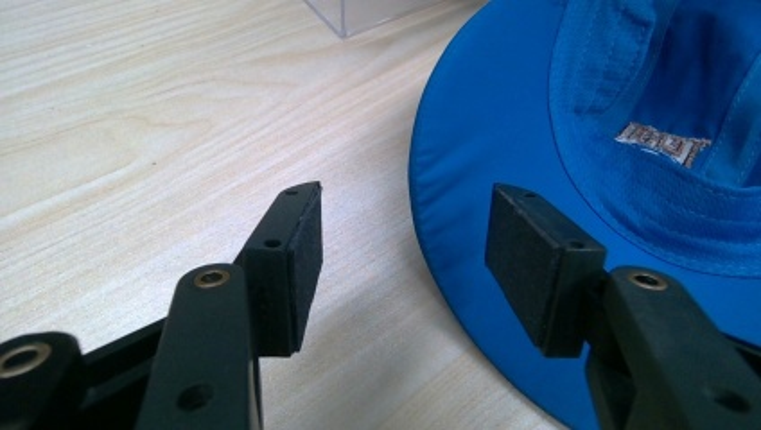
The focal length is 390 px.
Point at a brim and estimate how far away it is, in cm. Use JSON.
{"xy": [481, 137], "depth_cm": 11.8}
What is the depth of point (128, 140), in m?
0.151
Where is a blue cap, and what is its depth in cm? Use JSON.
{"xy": [591, 104], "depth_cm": 15.0}
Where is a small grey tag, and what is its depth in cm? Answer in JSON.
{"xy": [681, 147], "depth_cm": 15.1}
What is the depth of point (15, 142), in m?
0.147
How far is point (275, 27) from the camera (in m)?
0.192
